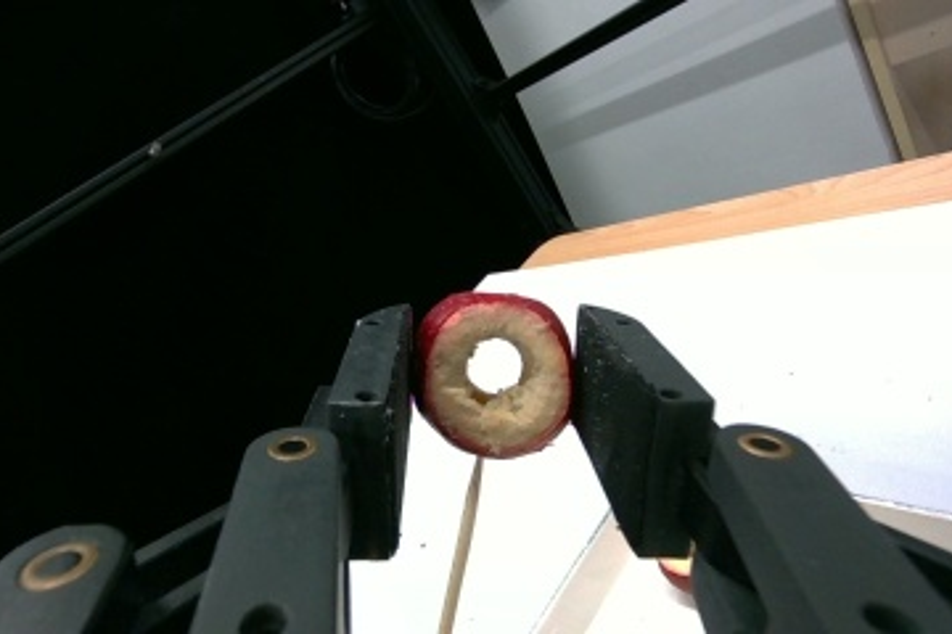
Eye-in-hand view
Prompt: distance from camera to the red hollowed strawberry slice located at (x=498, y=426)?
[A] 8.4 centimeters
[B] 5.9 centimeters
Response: [A] 8.4 centimeters

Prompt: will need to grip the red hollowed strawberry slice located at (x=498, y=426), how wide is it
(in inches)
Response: 0.9 inches

